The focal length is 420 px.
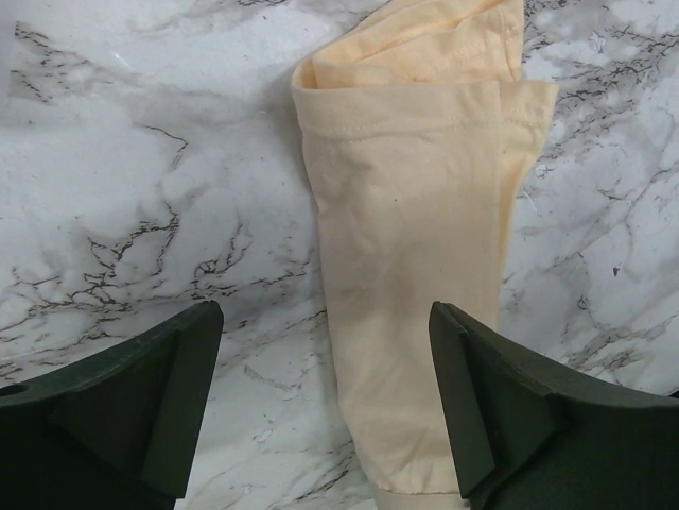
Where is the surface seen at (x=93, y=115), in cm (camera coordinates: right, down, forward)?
(-8.1, -4.7, 13.4)

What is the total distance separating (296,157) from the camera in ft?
0.541

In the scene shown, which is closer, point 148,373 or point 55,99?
point 148,373

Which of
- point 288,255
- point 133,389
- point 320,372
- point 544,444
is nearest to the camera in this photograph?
point 544,444

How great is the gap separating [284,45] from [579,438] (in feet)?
0.490

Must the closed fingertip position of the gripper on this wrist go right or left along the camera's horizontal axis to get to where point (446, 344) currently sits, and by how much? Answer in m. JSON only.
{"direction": "right", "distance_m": 0.039}

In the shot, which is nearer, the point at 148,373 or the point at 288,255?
the point at 148,373

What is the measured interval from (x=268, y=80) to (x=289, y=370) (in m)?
0.123

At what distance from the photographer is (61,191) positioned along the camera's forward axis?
136 millimetres

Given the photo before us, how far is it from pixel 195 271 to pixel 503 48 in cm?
15.8

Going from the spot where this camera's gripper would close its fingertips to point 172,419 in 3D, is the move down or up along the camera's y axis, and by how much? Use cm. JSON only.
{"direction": "down", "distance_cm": 2.3}

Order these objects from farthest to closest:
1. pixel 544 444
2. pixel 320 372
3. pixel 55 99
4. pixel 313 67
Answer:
pixel 320 372
pixel 313 67
pixel 55 99
pixel 544 444

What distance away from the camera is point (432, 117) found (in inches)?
6.25

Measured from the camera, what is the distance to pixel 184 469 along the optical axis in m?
0.116

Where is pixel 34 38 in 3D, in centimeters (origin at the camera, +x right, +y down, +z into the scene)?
(-9.2, -6.6, 12.3)

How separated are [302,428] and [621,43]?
25.8cm

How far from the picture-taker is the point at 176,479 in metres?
0.111

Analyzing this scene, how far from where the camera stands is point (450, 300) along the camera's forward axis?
18.4 cm

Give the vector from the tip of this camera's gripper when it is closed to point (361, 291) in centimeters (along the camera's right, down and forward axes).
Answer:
(1.5, -0.5, 2.9)

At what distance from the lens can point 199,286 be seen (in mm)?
164

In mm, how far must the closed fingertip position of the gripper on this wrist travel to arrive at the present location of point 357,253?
33

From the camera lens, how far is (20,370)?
0.147 metres

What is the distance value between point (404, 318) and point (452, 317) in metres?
0.058

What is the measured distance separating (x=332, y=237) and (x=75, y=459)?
118 millimetres

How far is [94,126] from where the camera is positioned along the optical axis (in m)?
0.135

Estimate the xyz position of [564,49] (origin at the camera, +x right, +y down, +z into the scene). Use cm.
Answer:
(11.0, -10.4, 20.3)

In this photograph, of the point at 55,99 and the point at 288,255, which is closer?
the point at 55,99
